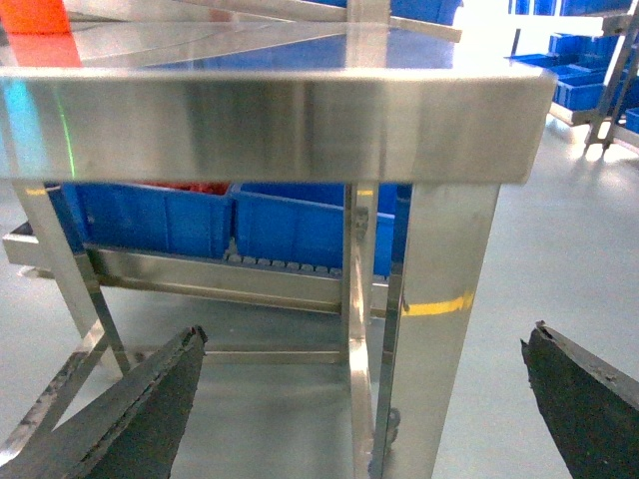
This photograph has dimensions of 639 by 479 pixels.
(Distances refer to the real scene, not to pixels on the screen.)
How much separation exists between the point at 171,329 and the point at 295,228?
1.748 feet

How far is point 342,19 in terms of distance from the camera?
72.8 centimetres

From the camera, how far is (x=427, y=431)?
25.5 cm

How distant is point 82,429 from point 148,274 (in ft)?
3.15

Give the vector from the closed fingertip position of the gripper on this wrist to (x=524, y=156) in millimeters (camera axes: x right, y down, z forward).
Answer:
(75, -62, 66)

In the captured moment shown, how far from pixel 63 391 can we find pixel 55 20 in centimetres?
64.9

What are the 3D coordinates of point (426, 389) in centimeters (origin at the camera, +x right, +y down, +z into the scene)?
(5.9, 8.3, 23.4)

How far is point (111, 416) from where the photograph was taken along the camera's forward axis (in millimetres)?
72

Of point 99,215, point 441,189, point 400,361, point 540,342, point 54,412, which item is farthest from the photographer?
point 99,215

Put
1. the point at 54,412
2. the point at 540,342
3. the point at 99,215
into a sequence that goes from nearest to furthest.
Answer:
the point at 540,342, the point at 54,412, the point at 99,215

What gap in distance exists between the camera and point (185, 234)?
37.11 inches

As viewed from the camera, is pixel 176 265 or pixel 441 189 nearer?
pixel 441 189

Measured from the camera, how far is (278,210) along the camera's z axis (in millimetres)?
913

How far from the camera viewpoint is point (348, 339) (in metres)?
0.89

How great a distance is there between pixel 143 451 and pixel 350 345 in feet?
2.67

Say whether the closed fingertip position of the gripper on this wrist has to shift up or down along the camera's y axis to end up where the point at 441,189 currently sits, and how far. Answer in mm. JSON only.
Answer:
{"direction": "up", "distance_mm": 49}

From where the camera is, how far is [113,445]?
6.9 cm

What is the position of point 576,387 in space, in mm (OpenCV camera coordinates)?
(51, 28, 80)

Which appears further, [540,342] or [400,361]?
[400,361]

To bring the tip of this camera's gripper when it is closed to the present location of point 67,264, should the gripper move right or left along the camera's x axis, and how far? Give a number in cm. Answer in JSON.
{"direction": "left", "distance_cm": 52.3}

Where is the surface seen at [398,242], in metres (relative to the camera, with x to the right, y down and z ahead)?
(0.037, -0.003, 0.201)

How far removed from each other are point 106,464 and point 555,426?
9.0cm

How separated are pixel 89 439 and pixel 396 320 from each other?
162 mm

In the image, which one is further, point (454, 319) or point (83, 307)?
point (83, 307)

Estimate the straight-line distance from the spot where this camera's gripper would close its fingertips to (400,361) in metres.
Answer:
0.13

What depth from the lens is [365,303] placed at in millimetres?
847

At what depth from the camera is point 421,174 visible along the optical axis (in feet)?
0.53
